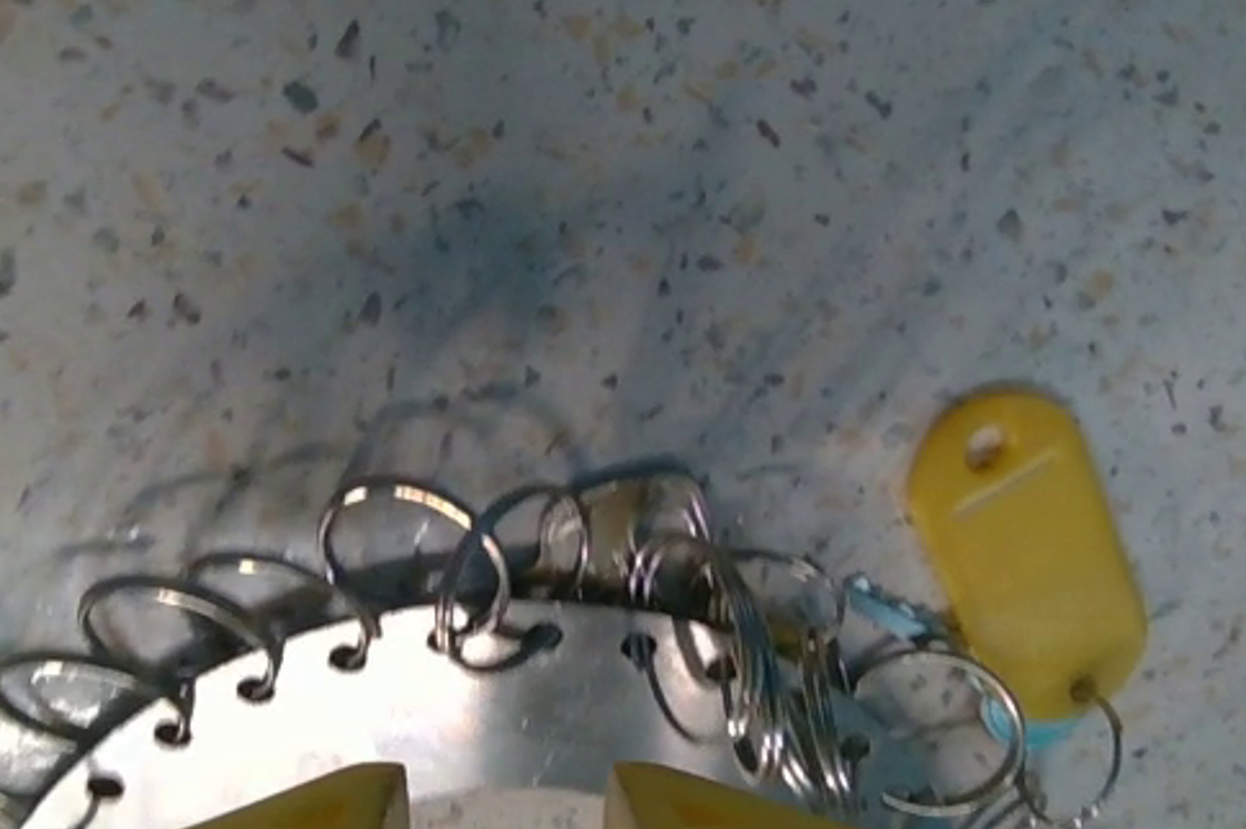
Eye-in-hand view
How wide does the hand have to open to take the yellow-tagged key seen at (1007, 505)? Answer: 2.2 cm.
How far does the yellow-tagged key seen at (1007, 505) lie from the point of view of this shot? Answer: 12.1 cm.
